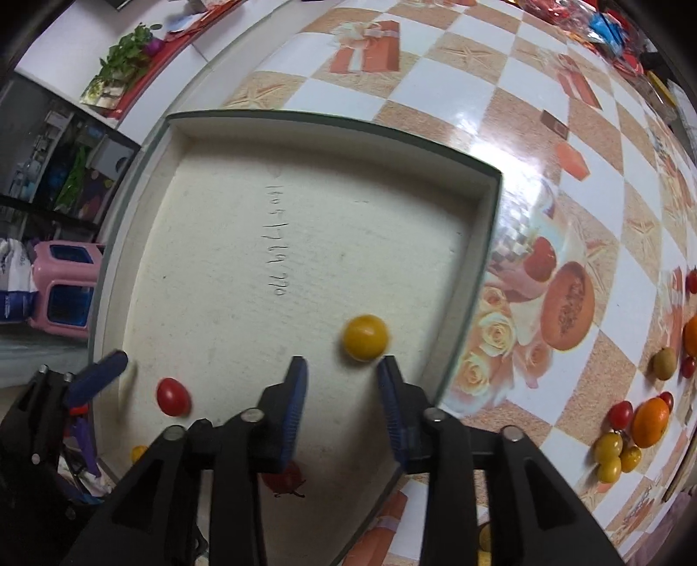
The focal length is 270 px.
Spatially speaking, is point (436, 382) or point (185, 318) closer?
point (436, 382)

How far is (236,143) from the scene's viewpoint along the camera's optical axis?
0.148 m

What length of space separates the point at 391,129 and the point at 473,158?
39mm

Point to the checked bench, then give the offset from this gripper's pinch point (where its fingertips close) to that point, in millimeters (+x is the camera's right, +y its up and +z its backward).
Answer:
(440,92), offset (67, 178, -6)

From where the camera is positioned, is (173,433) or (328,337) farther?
(328,337)

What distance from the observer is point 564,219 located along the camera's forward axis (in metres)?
0.116

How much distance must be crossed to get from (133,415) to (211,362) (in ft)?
0.373

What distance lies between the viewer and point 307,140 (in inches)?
5.15

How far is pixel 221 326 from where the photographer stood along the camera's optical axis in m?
0.142

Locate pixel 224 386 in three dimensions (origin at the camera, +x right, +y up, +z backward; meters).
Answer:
(-0.068, -0.052, -0.139)

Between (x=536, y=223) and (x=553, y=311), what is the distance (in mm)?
51

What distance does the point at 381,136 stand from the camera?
0.353 feet

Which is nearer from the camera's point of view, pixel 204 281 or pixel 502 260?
pixel 502 260

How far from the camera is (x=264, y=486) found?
5.24 inches

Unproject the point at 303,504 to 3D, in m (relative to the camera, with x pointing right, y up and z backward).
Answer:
(-0.024, -0.129, -0.129)

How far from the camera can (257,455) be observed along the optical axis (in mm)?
64

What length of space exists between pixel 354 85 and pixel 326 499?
270mm

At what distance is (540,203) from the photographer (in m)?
0.120
